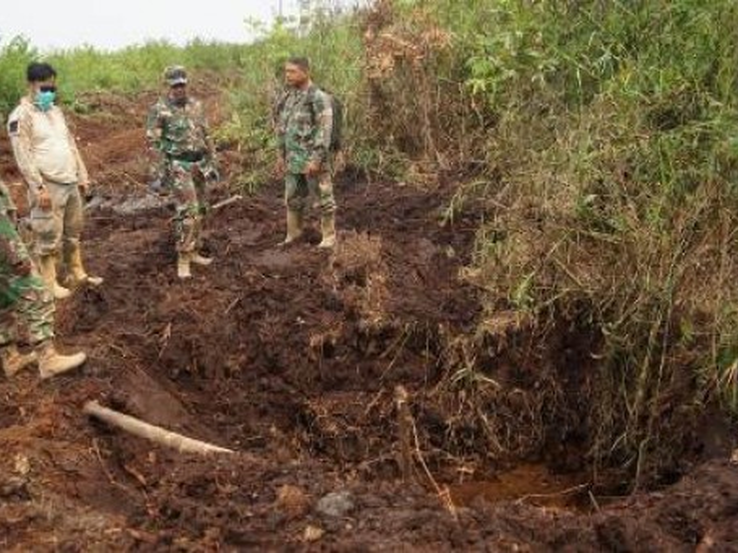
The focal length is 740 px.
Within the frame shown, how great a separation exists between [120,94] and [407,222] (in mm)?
10499

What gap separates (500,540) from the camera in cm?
294

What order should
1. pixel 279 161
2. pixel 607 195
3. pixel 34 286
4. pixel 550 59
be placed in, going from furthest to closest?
pixel 279 161 > pixel 550 59 > pixel 607 195 > pixel 34 286

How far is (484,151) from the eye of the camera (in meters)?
7.51

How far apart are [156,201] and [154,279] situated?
2.68m

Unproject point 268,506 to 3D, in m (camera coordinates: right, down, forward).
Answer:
(-0.43, 0.99, 3.19)

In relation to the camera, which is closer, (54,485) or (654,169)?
(54,485)

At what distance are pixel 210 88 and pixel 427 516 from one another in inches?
613

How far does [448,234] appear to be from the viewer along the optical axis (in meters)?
6.75

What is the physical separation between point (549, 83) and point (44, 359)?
4.83 metres

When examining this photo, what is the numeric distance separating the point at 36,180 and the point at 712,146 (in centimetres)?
465

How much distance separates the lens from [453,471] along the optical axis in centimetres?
495

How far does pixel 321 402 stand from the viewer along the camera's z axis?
523 cm

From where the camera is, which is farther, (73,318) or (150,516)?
(73,318)

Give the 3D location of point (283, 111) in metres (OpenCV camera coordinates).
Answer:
(-0.77, -1.48, 6.64)

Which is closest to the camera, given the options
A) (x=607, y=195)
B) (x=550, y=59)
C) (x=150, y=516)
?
(x=150, y=516)

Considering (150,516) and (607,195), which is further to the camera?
(607,195)

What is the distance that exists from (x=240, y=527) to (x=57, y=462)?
1.14m

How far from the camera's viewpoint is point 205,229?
7.64 metres

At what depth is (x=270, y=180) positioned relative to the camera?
30.3 ft

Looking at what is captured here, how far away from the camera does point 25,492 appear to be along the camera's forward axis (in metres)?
3.32

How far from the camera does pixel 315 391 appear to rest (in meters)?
5.34

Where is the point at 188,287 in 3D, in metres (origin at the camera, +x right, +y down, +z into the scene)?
(-1.46, 0.09, 6.00)
